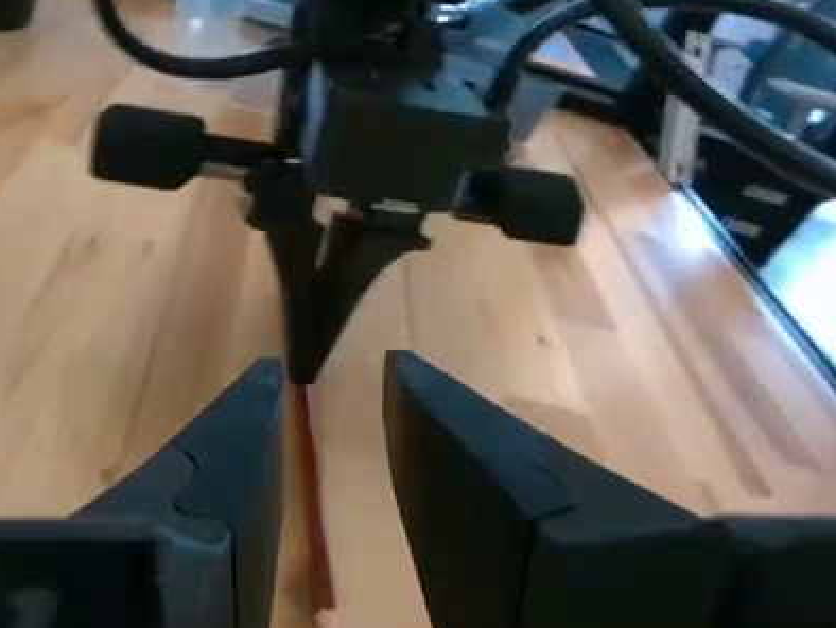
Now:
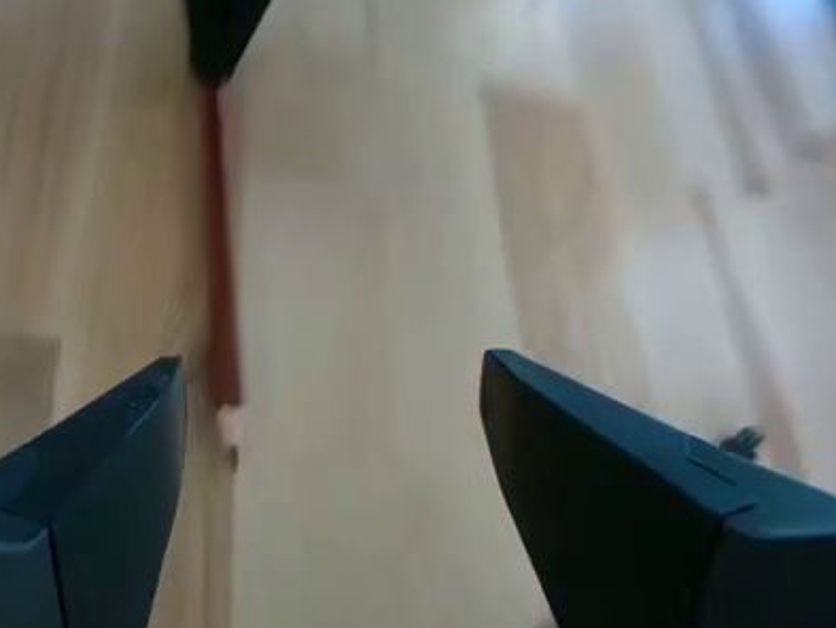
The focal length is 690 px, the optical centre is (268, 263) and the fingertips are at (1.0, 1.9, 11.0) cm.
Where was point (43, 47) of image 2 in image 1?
[189, 362]
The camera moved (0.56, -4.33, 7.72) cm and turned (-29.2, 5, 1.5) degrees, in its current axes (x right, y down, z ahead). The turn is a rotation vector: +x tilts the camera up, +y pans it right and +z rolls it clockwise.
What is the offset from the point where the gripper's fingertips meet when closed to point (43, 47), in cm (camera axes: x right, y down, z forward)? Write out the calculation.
In image 1: (189, 362)
Lens distortion: small
Corrected for the turn = (189, 362) rotated by (29.2, -5, -1.5) degrees = (117, -1)
Shift in x = 117 - 43 = 74 px
Pixels from centre = 117 - 268 = -151 px
Depth = (focal length * move right - pixels from centre * move ahead) / shift = (690 * 0.56 - (-151) * 7.72) / 74 = (386.4 - (-1165.72)) / 74 = 1552.12 / 74 = 21.0 cm
Right of the camera = (x - centre x) * depth / focal length = (43 - 268) * 21.0 / 690 = -6.8 cm
Down from the camera = (y - centre y) * depth / focal length = (47 - 263) * 21.0 / 690 = -6.6 cm
From the fingertips = (right, down, depth) - fingertips = (-6.8, -6.6, 21.0) - (1.0, 1.9, 11.0) = (-7.8, -8.5, 10.0) cm
Between the fingers? no
